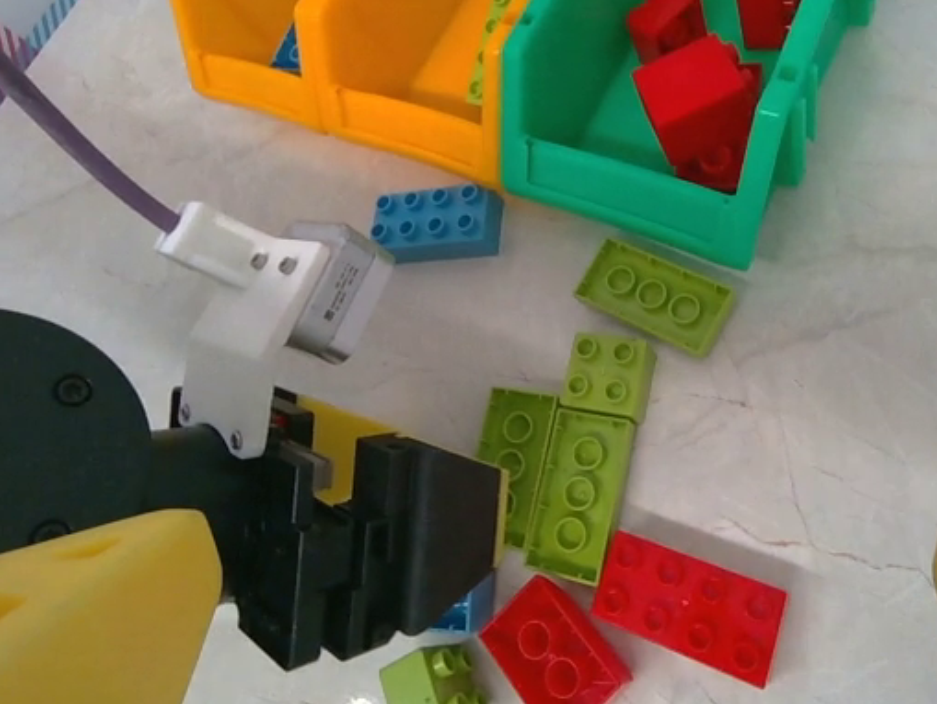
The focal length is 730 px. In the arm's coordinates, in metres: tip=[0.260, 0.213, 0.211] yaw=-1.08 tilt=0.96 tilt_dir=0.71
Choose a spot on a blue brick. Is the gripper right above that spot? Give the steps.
Blue brick: pixel (437, 220)
Going straight down, the gripper lands at: (732, 597)
Offset right in the picture ≈ -0.123 m
Offset up in the picture ≈ 0.170 m
Picture right, in the arm's axes = (cos(yaw), sin(yaw)) = (cos(-1.08), sin(-1.08)) = (0.471, -0.882)
Picture up, in the arm's axes = (-sin(yaw), cos(yaw)) = (0.882, 0.471)
Move = offset right × picture right + offset up × picture up = -0.123 × (0.471, -0.882) + 0.170 × (0.882, 0.471) = (0.092, 0.189) m
Target = tip + move = (0.260, 0.213) + (0.092, 0.189) = (0.352, 0.402) m
Length of the move = √(0.092² + 0.189²) = 0.210 m
Lined up (within 0.02 m)? 0.210 ≥ 0.02, so no
